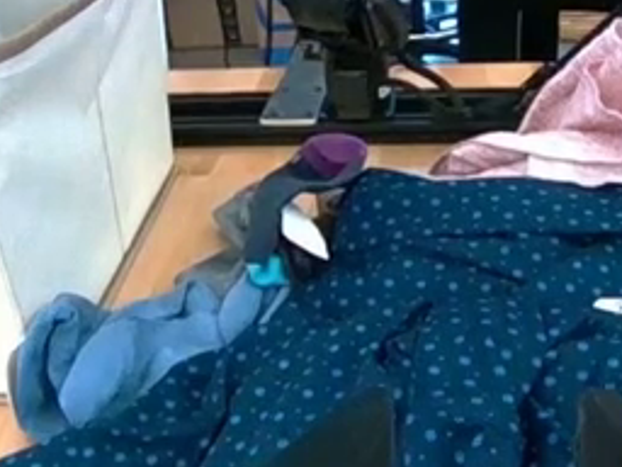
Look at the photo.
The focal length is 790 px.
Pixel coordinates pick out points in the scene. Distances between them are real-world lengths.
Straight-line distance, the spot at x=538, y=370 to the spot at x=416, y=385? 61 millimetres
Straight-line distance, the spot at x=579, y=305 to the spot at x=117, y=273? 332 millimetres
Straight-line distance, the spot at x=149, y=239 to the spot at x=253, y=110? 210 millimetres
